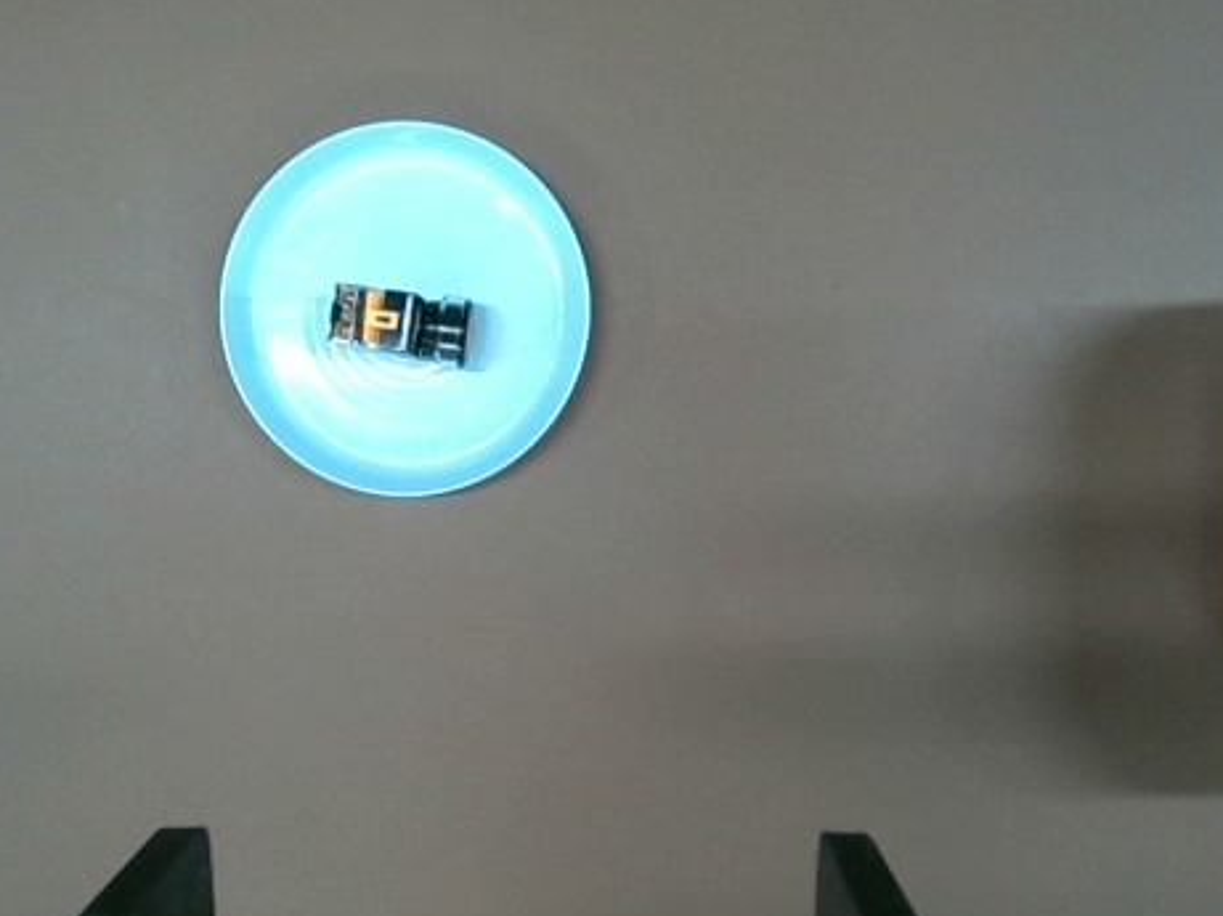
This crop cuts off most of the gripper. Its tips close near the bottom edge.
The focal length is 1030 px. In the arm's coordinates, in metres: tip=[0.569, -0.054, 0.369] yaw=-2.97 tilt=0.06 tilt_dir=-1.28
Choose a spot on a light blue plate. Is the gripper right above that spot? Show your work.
Light blue plate: at (420, 208)
Spot straight below the gripper: (566, 596)
Gap right in the picture ≈ -0.070 m
Gap up in the picture ≈ 0.201 m
Picture right, in the arm's axes = (cos(yaw), sin(yaw)) = (cos(-2.97), sin(-2.97)) = (-0.985, -0.171)
Picture up, in the arm's axes = (-sin(yaw), cos(yaw)) = (0.171, -0.985)
Move = gap right × picture right + gap up × picture up = -0.070 × (-0.985, -0.171) + 0.201 × (0.171, -0.985) = (0.103, -0.186) m
Goal = tip + move = (0.569, -0.054) + (0.103, -0.186) = (0.672, -0.240) m
Length of the move = √(0.103² + (-0.186)²) = 0.213 m
Lined up (within 0.02 m)? 0.213 ≥ 0.02, so no
